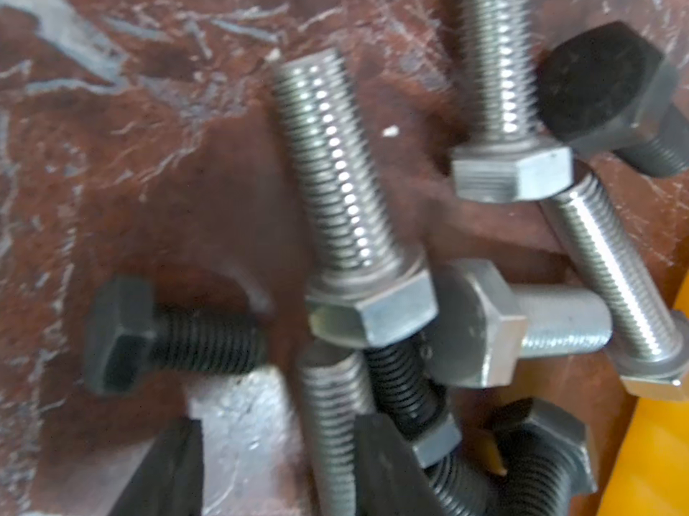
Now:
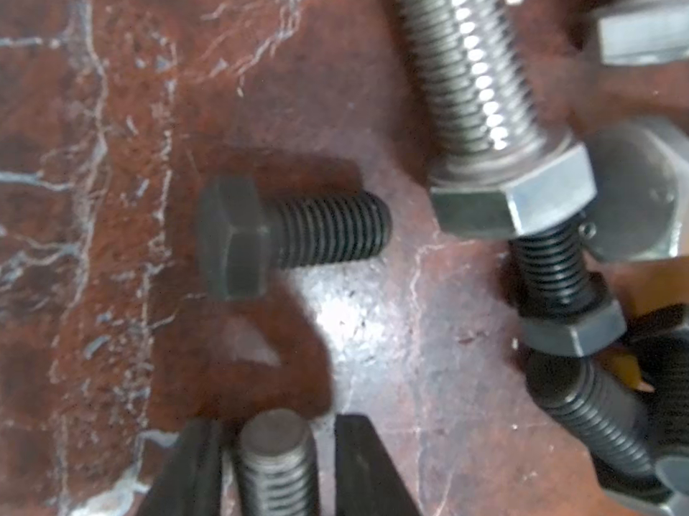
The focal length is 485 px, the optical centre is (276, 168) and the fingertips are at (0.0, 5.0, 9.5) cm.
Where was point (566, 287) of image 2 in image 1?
[411, 403]
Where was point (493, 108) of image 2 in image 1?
[360, 232]
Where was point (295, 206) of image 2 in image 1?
[184, 315]
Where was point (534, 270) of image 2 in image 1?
[384, 383]
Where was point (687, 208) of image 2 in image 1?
[494, 347]
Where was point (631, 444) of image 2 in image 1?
out of view
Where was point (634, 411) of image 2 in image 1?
[486, 496]
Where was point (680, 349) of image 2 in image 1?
[527, 440]
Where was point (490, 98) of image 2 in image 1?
[358, 224]
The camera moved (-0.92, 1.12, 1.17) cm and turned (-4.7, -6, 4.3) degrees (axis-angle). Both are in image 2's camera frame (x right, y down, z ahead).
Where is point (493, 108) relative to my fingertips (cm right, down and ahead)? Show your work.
Match in image 1: (360, 232)
Lens distortion: small
Without the rotation = (360, 232) rotated by (4.7, 6, -4.3) degrees = (416, 184)
Disparity in x = 416 − 493 = -77 px
Pixels from centre = 416 − 276 = 140 px
Depth = (focal length × move right − pixels from centre × move ahead) ÷ disparity = (485 × (-0.92) − 140 × 1.17) ÷ (-77) = (-446.2 − 163.8) ÷ (-77) = -610 ÷ (-77) = 7.9 cm
Right of the camera = (x − centre x) × depth ÷ focal length = (493 − 276) × 7.9 ÷ 485 = 3.5 cm
Down from the camera = (y − centre y) × depth ÷ focal length = (108 − 168) × 7.9 ÷ 485 = -1.0 cm
Offset = (right, down, depth) − fingertips = (3.5, -1.0, 7.9) − (0.0, 5.0, 9.5) = (3.5, -6.0, -1.6) cm
Would closing now pinch that exact spot? no
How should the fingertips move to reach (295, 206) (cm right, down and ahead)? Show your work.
Match in image 1: (184, 315)
Lens distortion: small, but non-square pixels can throw off triangulation
Depth ≈ 7.9 cm
Right of the camera = (x − centre x) × depth ÷ focal length = (295 − 276) × 7.9 ÷ 485 = 0.3 cm
Down from the camera = (y − centre y) × depth ÷ focal length = (206 − 168) × 7.9 ÷ 485 = 0.6 cm
Offset = (right, down, depth) − fingertips = (0.3, 0.6, 7.9) − (0.0, 5.0, 9.5) = (0.3, -4.4, -1.6) cm
Would closing now pinch that exact spot? no
